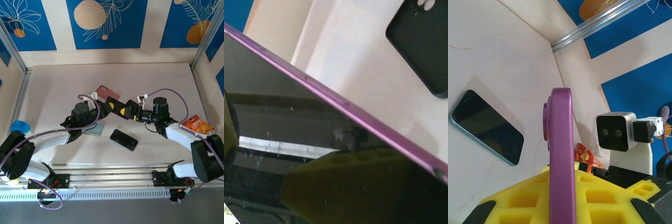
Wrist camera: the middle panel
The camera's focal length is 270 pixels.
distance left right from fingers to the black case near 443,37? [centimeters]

Right: 12.4 centimeters.

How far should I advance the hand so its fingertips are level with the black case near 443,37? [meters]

0.213 meters.

